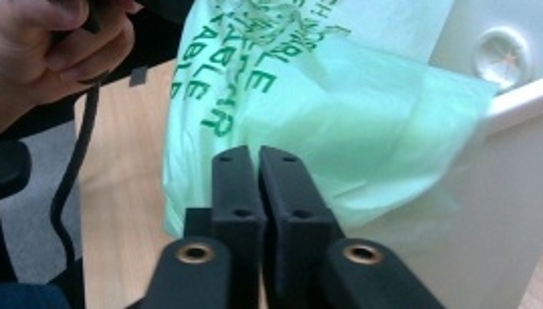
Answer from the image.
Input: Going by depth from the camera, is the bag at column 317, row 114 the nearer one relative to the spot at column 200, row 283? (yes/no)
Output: No
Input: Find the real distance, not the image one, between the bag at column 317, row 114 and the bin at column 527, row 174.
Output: 8.4cm
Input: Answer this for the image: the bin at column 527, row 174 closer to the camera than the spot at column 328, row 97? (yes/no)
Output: No
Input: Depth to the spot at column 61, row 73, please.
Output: 26.8cm
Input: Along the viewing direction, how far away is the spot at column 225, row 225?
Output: 7.9cm
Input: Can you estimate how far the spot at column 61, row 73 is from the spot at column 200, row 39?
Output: 15.7cm
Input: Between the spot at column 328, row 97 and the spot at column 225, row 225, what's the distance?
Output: 5.6cm
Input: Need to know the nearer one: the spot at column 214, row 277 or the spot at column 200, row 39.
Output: The spot at column 214, row 277
